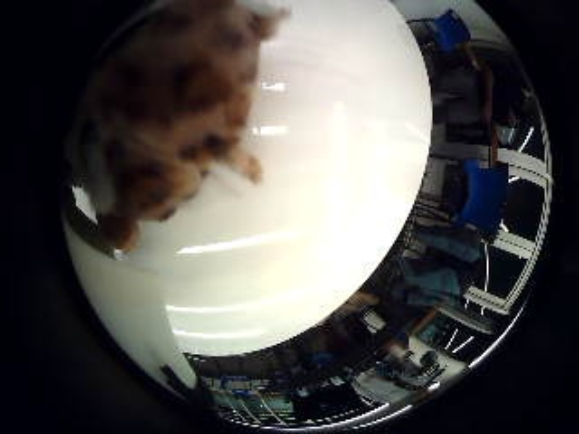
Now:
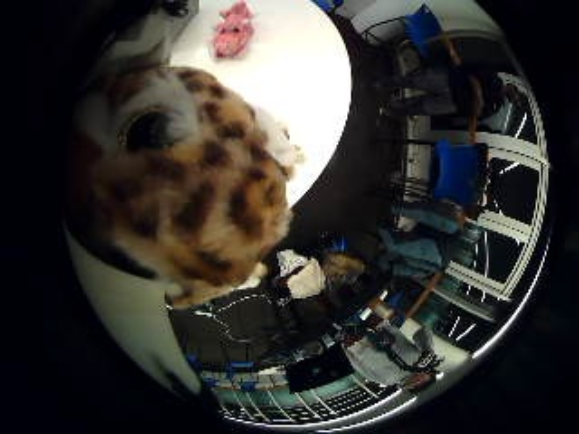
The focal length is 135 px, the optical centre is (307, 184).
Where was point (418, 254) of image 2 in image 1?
[438, 285]
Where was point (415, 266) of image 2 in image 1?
[430, 295]
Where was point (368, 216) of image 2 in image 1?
hidden
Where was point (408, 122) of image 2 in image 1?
hidden
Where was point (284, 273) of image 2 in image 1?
hidden
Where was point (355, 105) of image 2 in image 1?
hidden
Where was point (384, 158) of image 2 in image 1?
hidden
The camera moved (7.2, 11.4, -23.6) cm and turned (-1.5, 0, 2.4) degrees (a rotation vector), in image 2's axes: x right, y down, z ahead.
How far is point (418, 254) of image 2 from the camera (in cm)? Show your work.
Match in image 1: (438, 285)
Lens distortion: too large to triangulate
Depth: about 76.8 cm
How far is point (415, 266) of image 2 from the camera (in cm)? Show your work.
Match in image 1: (430, 295)
Lens distortion: too large to triangulate
Depth: about 89.9 cm
